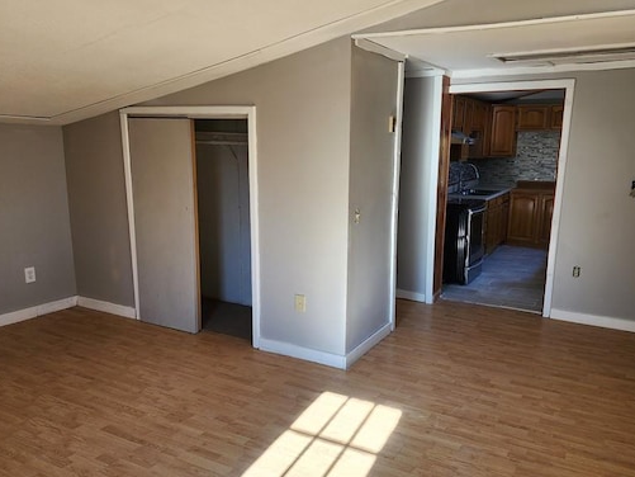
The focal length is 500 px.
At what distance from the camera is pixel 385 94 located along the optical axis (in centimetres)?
357

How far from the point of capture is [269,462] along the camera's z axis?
2.41 m

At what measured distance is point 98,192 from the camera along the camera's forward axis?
4.43 meters

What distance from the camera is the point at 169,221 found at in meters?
4.05

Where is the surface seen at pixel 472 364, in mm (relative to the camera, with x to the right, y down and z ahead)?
(1096, 893, 3463)

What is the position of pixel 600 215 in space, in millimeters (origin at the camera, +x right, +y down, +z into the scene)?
(2367, -196, 4065)

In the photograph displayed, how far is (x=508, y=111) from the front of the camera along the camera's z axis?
711 cm

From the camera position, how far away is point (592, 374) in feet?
10.7

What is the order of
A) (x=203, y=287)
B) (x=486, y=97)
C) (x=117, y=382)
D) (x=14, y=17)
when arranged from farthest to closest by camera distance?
(x=486, y=97), (x=203, y=287), (x=117, y=382), (x=14, y=17)

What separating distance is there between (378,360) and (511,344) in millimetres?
1112

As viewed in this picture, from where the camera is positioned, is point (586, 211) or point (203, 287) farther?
point (203, 287)

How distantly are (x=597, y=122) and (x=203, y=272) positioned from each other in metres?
3.75

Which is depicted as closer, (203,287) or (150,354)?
(150,354)

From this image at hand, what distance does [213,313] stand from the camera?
4536 millimetres

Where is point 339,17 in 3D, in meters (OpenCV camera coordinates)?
(0.12, -1.19, 2.73)

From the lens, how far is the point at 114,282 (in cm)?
451

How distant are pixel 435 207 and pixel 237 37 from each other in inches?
100

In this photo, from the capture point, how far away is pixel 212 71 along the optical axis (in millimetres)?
3368

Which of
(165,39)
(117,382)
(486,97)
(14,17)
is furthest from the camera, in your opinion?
(486,97)

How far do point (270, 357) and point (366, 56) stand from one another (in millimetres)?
2161

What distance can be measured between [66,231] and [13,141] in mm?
860

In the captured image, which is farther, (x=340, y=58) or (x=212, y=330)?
(x=212, y=330)

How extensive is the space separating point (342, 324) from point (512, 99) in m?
5.15
